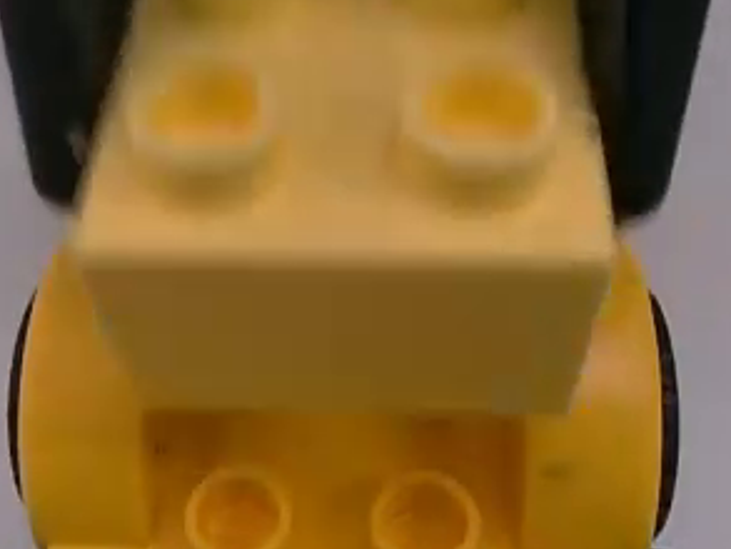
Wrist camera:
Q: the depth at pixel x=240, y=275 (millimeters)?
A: 56
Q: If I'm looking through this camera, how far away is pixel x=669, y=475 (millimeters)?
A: 92
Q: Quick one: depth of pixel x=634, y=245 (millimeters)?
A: 130
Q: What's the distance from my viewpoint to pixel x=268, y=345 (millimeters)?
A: 62
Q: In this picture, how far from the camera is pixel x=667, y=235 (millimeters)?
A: 131
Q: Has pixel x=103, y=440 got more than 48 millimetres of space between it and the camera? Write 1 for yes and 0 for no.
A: 1
